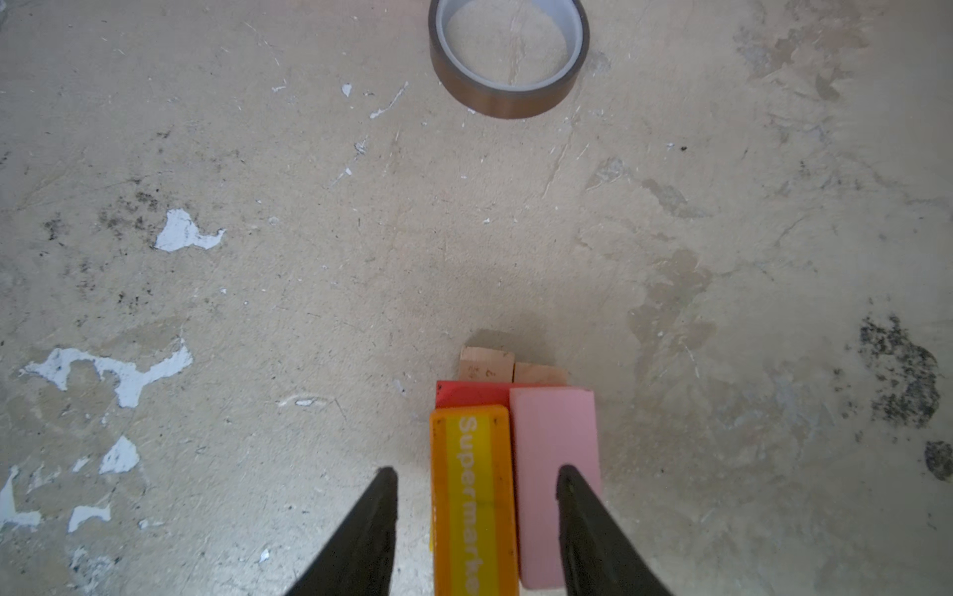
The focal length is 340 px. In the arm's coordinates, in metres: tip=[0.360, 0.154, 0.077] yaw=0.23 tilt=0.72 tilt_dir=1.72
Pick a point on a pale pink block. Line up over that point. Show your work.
Pale pink block: at (554, 453)
Going straight down, the gripper lands at: (467, 469)
Error right in the image: about 0.031 m
Error up in the image: about 0.004 m
Image right, in the arm's axes = (cos(yaw), sin(yaw)) = (cos(0.23), sin(0.23)) = (0.974, 0.228)
Image up, in the arm's axes = (-sin(yaw), cos(yaw)) = (-0.228, 0.974)
Move = error right * image right + error up * image up = 0.031 * (0.974, 0.228) + 0.004 * (-0.228, 0.974) = (0.029, 0.011) m
Goal = tip + move = (0.360, 0.154) + (0.029, 0.011) = (0.389, 0.165) m
Distance to move = sqrt(0.029^2 + 0.011^2) = 0.031 m
Lined up to begin with (within 0.02 m)? 0.031 >= 0.02, so no
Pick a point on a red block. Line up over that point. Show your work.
Red block: at (464, 395)
Going straight down, the gripper lands at: (467, 469)
Error right in the image: about 0.000 m
Error up in the image: about 0.023 m
Image right, in the arm's axes = (cos(yaw), sin(yaw)) = (cos(0.23), sin(0.23)) = (0.974, 0.228)
Image up, in the arm's axes = (-sin(yaw), cos(yaw)) = (-0.228, 0.974)
Move = error right * image right + error up * image up = 0.000 * (0.974, 0.228) + 0.023 * (-0.228, 0.974) = (-0.005, 0.022) m
Goal = tip + move = (0.360, 0.154) + (-0.005, 0.022) = (0.355, 0.176) m
Distance to move = sqrt((-0.005)^2 + 0.022^2) = 0.023 m
Lined up to begin with (within 0.02 m)? 0.023 >= 0.02, so no
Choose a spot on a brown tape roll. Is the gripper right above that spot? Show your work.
Brown tape roll: at (508, 56)
Going straight down, the gripper lands at: (467, 469)
Error right in the image: about 0.027 m
Error up in the image: about 0.206 m
Image right, in the arm's axes = (cos(yaw), sin(yaw)) = (cos(0.23), sin(0.23)) = (0.974, 0.228)
Image up, in the arm's axes = (-sin(yaw), cos(yaw)) = (-0.228, 0.974)
Move = error right * image right + error up * image up = 0.027 * (0.974, 0.228) + 0.206 * (-0.228, 0.974) = (-0.021, 0.207) m
Goal = tip + move = (0.360, 0.154) + (-0.021, 0.207) = (0.339, 0.361) m
Distance to move = sqrt((-0.021)^2 + 0.207^2) = 0.208 m
Lined up (within 0.02 m)? 0.208 >= 0.02, so no
